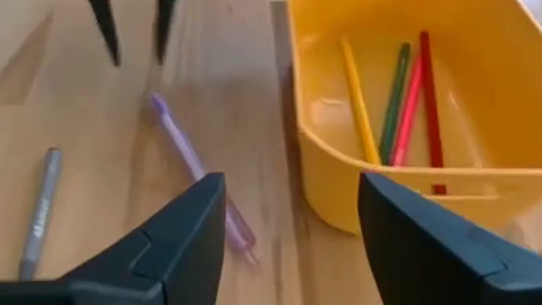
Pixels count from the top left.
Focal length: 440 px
**If the green pen at (389, 128) slid a bit rightward in the camera's view, would the room between it and the gripper become larger or smaller?**
larger

**Using clock directions with 12 straight ahead, is the orange bin at (526, 128) nearer 9 o'clock or 3 o'clock for someone behind the camera facing the same way?**
3 o'clock

**Pushing the grey-blue crayon at (31, 254) in a straight line until it touches the green pen at (389, 128): which way does the grey-blue crayon at (31, 254) travel in the camera's view, right or left?**
right

